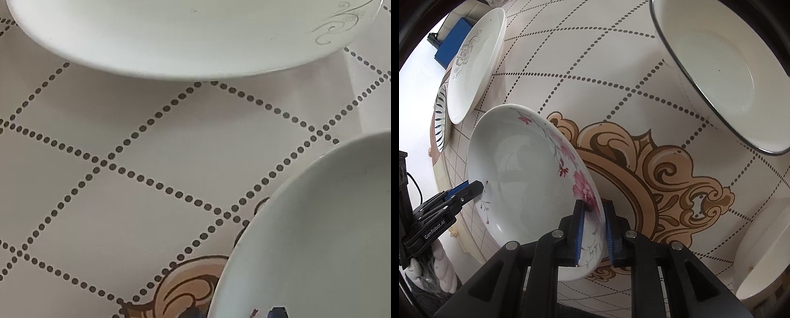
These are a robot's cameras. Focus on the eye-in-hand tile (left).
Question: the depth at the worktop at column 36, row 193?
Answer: 14 cm.

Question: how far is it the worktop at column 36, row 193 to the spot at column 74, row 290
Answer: 5 cm.

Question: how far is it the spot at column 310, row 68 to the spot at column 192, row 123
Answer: 7 cm.

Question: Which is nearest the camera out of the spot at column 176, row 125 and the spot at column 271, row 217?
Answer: The spot at column 271, row 217.

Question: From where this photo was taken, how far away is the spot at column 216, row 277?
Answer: 14 cm.

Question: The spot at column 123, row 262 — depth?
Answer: 14 cm.

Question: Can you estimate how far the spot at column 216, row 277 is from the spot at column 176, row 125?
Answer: 7 cm.

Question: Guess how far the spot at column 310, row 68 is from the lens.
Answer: 15 cm.

